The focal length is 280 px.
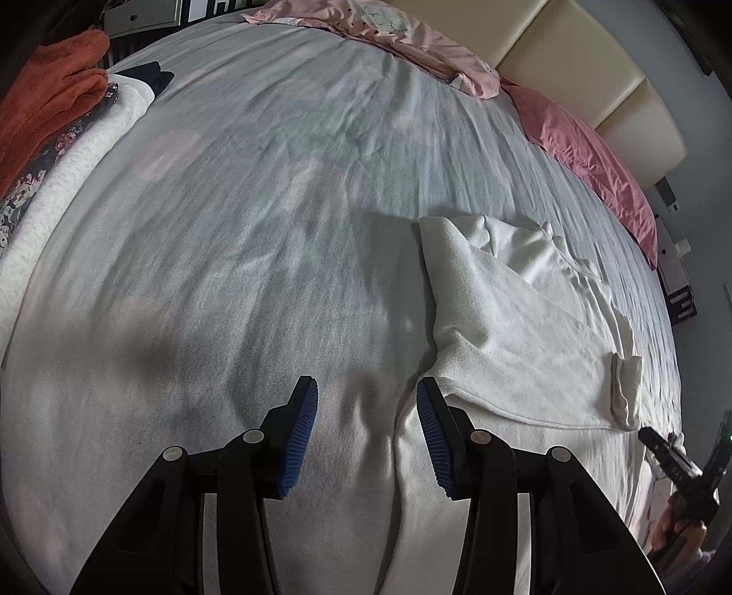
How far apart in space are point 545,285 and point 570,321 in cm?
5.1

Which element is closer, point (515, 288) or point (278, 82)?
point (515, 288)

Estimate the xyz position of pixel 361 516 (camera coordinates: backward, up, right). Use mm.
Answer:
(-129, -117, -3)

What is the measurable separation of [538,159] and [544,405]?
50.0 cm

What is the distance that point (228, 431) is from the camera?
0.126 m

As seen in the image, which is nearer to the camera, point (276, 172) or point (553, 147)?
point (276, 172)

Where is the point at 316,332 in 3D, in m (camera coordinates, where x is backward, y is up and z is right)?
(-0.165, -0.014, -0.029)

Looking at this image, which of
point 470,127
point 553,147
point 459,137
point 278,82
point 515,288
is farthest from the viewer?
point 553,147

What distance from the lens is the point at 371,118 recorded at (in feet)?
0.901

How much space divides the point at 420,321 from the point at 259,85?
13.15 inches

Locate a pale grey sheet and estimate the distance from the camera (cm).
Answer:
(238, 220), 17.5 cm

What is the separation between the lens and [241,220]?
6.92 inches

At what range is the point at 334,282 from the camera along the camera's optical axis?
0.598 ft

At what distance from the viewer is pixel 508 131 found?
43.7 cm

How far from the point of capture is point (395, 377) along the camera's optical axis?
6.66 inches

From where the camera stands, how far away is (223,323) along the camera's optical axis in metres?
0.147

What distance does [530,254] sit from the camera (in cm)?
25.9

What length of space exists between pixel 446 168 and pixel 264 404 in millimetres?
292
